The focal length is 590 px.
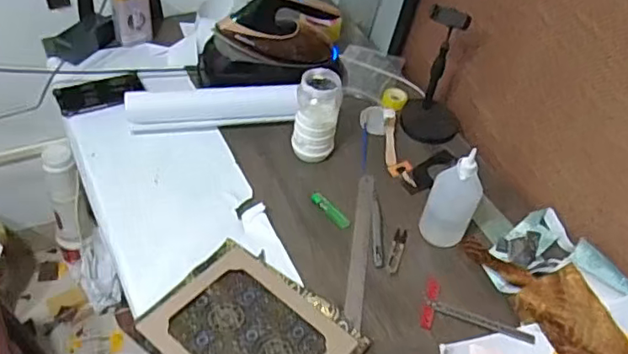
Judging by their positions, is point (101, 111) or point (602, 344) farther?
point (101, 111)

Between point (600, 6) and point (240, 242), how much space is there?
667 millimetres

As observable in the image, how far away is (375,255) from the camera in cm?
96.8

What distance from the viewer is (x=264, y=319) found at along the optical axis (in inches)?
34.25

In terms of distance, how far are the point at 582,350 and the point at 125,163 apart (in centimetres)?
81.2

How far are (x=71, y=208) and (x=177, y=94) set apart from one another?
0.59 meters

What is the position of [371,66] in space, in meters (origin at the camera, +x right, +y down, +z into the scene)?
(0.129, -0.248, 1.311)

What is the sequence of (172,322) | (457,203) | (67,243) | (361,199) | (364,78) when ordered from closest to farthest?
1. (172,322)
2. (457,203)
3. (361,199)
4. (364,78)
5. (67,243)

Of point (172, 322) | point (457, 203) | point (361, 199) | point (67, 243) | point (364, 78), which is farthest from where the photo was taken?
point (67, 243)

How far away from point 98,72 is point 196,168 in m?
0.35

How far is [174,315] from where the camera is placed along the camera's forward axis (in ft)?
2.79

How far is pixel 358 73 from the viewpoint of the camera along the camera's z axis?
126.8 centimetres

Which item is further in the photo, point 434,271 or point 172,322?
point 434,271

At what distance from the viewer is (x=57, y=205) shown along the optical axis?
1.53 metres

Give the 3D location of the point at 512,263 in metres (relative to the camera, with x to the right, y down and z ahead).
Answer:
(0.330, 0.144, 0.975)

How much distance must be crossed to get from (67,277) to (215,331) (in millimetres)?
963

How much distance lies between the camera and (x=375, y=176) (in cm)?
108.4

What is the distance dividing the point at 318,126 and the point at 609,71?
1.562 feet

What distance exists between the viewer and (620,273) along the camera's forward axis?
3.039 ft

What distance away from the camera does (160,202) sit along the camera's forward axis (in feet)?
3.27

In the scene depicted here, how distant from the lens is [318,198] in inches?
40.53

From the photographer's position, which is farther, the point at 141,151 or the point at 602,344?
the point at 141,151

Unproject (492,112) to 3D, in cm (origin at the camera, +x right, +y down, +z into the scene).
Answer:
(35.3, -12.8, 116.1)
